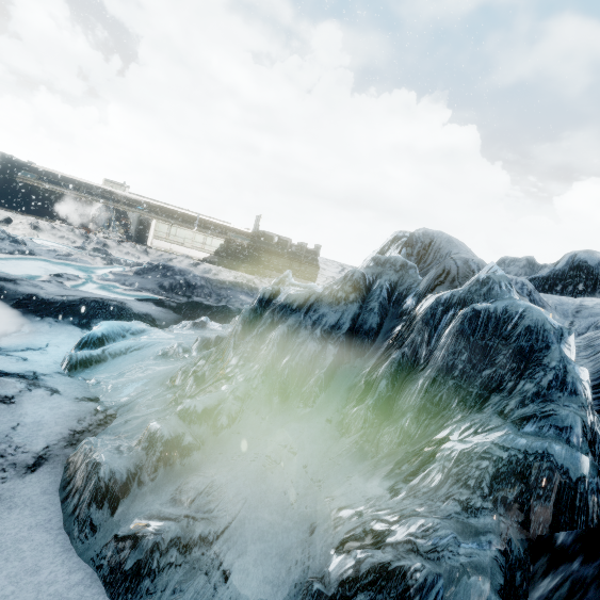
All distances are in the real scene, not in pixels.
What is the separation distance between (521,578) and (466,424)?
117 centimetres

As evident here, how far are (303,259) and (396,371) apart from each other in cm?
3559

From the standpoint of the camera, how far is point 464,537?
101 inches

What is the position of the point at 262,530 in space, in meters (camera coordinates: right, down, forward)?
(-0.38, 2.31, 3.34)

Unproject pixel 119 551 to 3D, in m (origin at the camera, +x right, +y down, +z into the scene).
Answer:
(-1.86, 2.60, 3.39)

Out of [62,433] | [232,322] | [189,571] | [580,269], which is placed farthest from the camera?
[580,269]

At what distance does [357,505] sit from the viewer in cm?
329

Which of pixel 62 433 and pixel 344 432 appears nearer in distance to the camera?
pixel 344 432

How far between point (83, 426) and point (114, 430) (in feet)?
1.62

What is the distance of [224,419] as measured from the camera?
14.7 ft

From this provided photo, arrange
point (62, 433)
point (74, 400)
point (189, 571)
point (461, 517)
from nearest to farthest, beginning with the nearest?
point (461, 517) < point (189, 571) < point (62, 433) < point (74, 400)

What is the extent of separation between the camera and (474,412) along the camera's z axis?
3413 mm

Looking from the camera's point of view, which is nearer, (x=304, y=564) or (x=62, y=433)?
(x=304, y=564)

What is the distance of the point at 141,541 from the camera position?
10.9 feet

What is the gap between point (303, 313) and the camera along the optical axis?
5.66 metres

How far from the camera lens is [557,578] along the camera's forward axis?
7.63 ft

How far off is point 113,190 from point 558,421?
132 ft

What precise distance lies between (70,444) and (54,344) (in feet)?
15.6

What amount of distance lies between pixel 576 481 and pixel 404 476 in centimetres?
132

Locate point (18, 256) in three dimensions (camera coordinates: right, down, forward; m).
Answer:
(-15.05, -2.31, 17.79)

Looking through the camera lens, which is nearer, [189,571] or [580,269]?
[189,571]

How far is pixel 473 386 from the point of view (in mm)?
3588

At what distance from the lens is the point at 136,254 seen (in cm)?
2994
